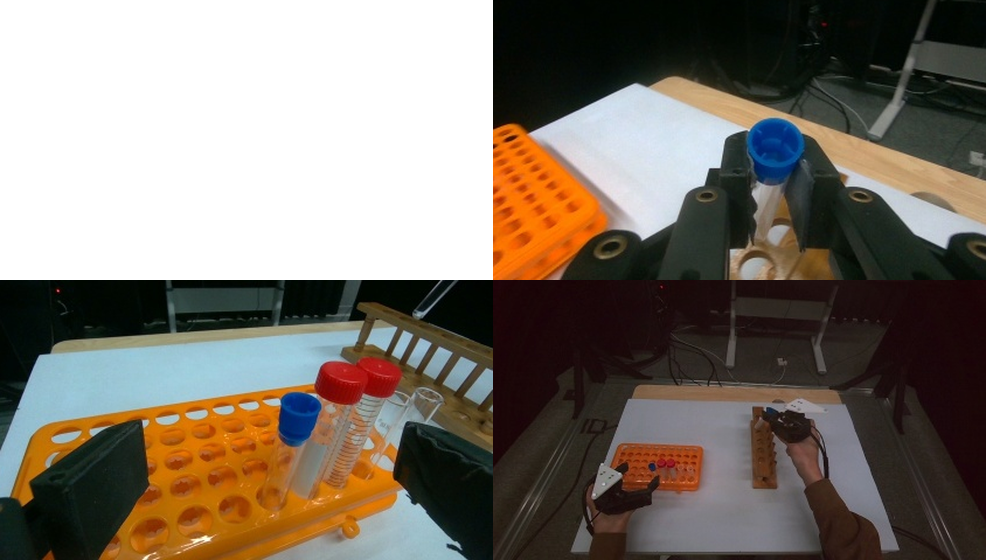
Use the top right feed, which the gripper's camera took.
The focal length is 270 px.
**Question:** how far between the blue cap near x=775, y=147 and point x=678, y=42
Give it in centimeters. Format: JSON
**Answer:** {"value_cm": 151.6}

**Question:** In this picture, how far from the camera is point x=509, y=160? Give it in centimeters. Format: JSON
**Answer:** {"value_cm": 31.4}

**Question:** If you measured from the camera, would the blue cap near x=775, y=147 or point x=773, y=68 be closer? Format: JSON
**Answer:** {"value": "blue cap near x=775, y=147"}

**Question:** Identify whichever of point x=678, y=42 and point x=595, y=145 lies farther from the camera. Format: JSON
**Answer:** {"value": "point x=678, y=42"}

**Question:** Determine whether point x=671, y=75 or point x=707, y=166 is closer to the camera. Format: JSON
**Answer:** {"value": "point x=707, y=166"}

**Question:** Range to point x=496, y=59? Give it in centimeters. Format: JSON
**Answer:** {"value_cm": 75.0}

